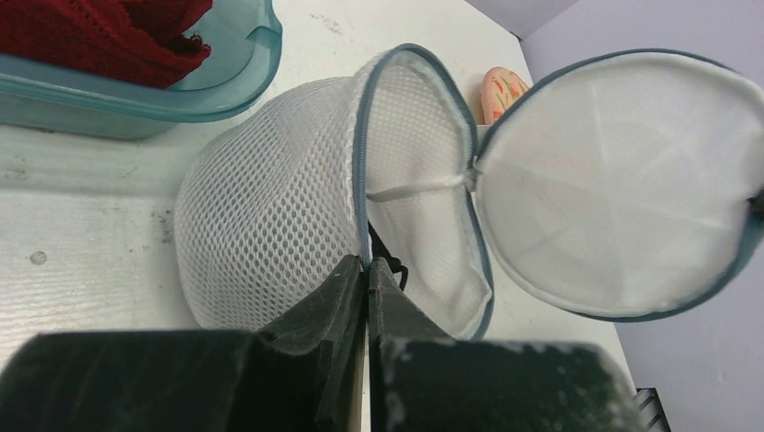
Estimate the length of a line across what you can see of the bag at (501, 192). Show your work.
Physical span ≈ 29.3 cm
Edge pixels: (182, 186), (755, 197)
Span in pixels = √((755 - 182)² + (197 - 186)²) = 573 px
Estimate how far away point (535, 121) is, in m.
0.23
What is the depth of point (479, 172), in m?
0.25
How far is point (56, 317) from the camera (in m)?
0.19
